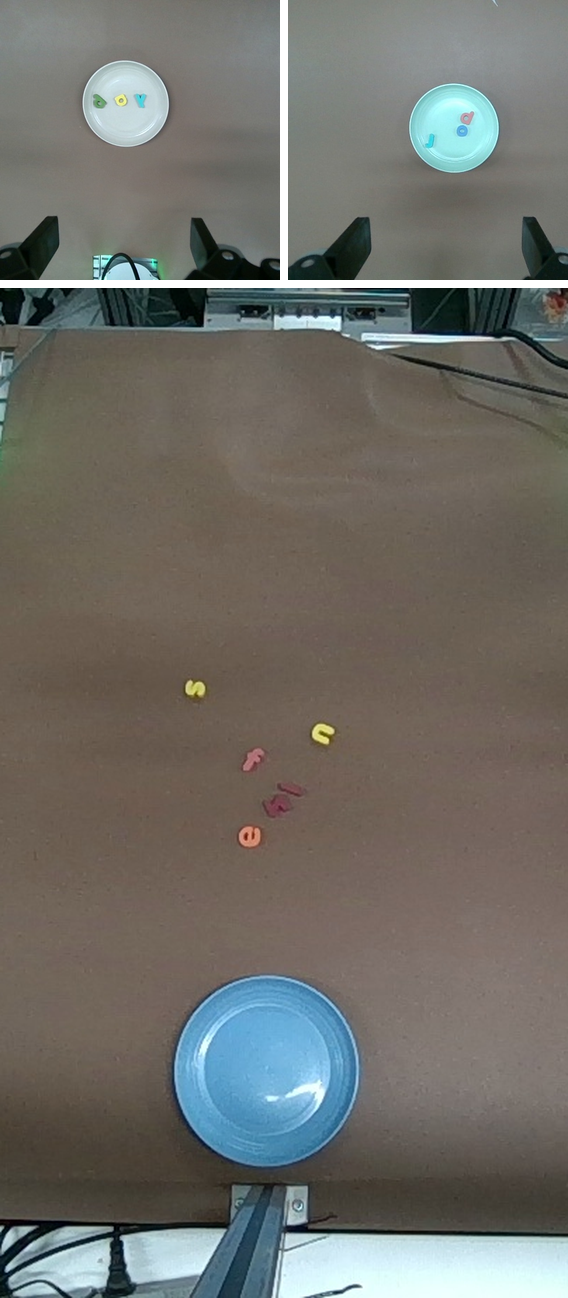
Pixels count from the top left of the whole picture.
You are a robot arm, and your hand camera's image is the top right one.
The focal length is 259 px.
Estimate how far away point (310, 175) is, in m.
0.611
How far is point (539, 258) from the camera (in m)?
0.116
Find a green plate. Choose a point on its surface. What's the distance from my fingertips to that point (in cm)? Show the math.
Where the fingertips would meet: pixel (447, 223), depth ~ 16.4 cm
Green plate: pixel (447, 105), depth ~ 58.4 cm
Ahead = object depth - fingertip depth = 58.4 - 16.4 = 42.0 cm
Right of the fingertips ~ -2.5 cm
Down from the fingertips ~ -10.7 cm
Distance = sqrt(ahead**2 + right**2 + down**2) = sqrt(42.0**2 + (-2.5)**2 + (-10.7)**2) = 43.4 cm
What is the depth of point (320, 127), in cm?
59.9
